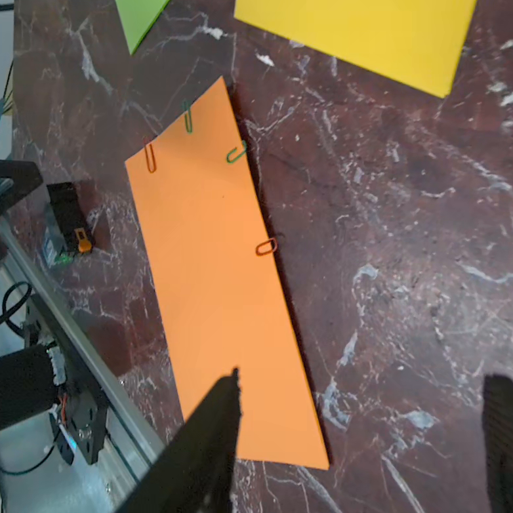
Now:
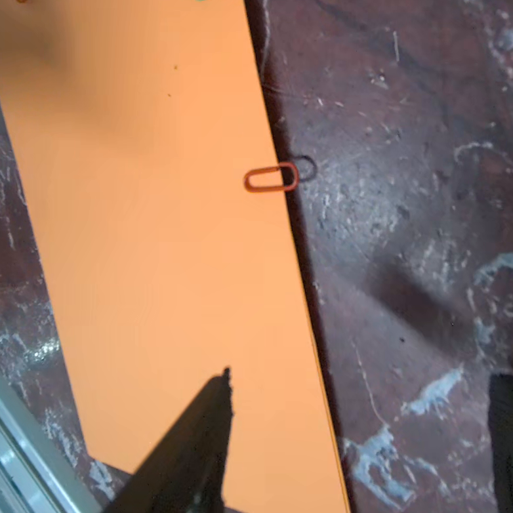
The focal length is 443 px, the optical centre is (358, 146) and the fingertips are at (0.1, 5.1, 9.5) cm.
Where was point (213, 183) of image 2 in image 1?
[240, 254]
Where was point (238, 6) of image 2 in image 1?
[245, 164]
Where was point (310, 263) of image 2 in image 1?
[289, 290]
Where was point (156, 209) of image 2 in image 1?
[217, 275]
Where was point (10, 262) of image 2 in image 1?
[145, 328]
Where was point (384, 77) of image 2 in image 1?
[305, 190]
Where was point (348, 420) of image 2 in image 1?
[316, 379]
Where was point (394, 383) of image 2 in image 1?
[332, 350]
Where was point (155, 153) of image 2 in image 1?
[214, 242]
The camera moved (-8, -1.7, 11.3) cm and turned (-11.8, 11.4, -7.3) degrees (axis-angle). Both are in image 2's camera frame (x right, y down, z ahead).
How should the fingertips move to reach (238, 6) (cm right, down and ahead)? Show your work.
In image 1: (245, 164)
Lens distortion: small
Without the rotation = (245, 164) rotated by (11.8, -11.4, 7.3) degrees = (146, 48)
Shift in x = 146 − 238 = -92 px
Pixels from centre = 146 − 358 = -212 px
Depth = (focal length × move right − pixels from centre × move ahead) ÷ shift = (443 × (-8) − (-212) × 11.3) ÷ (-92) = (-3544 − (-2395.6)) ÷ (-92) = -1148.4 ÷ (-92) = 12.5 cm
Right of the camera ≈ -3.4 cm
Down from the camera ≈ -3.7 cm
From the fingertips = (right, down, depth) − fingertips = (-3.4, -3.7, 12.5) − (0.1, 5.1, 9.5) = (-3.5, -8.8, 3.0) cm
Between the fingers? no
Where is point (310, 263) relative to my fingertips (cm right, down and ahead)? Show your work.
In image 1: (289, 290)
Lens distortion: small
Without the rotation = (289, 290) rotated by (11.8, -11.4, 7.3) degrees = (187, 184)
Shift in x = 187 − 310 = -123 px
Pixels from centre = 187 − 358 = -171 px
Depth = (focal length × move right − pixels from centre × move ahead) ÷ shift = (443 × (-8) − (-171) × 11.3) ÷ (-123) = (-3544 − (-1932.3)) ÷ (-123) = -1611.7 ÷ (-123) = 13.1 cm
Right of the camera ≈ -1.4 cm
Down from the camera ≈ 3.2 cm
From the fingertips = (right, down, depth) − fingertips = (-1.4, 3.2, 13.1) − (0.1, 5.1, 9.5) = (-1.5, -1.9, 3.6) cm
Between the fingers? no
